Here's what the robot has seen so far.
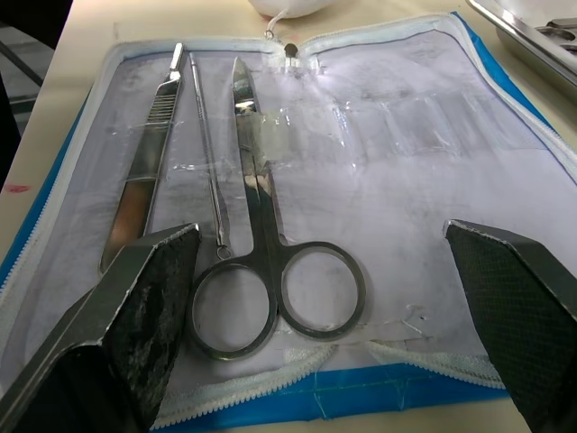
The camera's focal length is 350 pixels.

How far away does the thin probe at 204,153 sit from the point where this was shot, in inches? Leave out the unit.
4.9
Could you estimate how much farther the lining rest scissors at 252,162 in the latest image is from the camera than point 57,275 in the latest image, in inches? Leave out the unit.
1.1
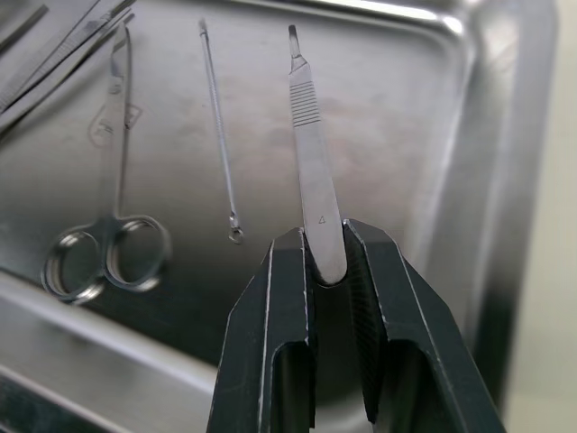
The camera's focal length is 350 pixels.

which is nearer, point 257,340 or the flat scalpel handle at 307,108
point 257,340
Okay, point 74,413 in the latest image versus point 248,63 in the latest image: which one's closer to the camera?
point 74,413 in the latest image
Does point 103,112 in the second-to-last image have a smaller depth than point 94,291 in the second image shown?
No
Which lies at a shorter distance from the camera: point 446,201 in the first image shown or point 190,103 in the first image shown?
point 446,201 in the first image shown
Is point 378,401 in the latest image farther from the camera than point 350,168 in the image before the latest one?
No
